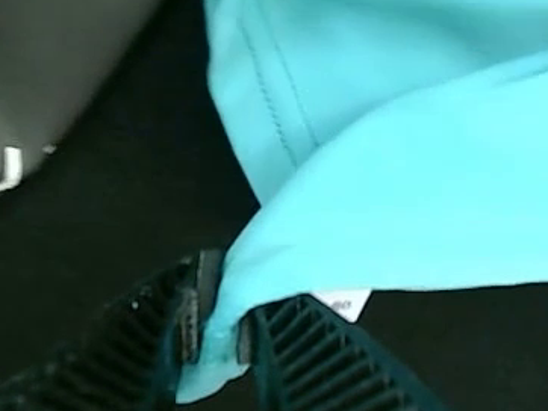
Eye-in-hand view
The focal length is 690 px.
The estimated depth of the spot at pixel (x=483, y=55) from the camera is 5 inches.
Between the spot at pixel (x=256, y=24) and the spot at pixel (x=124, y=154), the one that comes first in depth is the spot at pixel (x=256, y=24).
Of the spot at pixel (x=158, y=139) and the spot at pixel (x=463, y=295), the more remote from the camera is the spot at pixel (x=463, y=295).
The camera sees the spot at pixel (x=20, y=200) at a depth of 6 inches.
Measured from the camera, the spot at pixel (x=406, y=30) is 5 inches away.
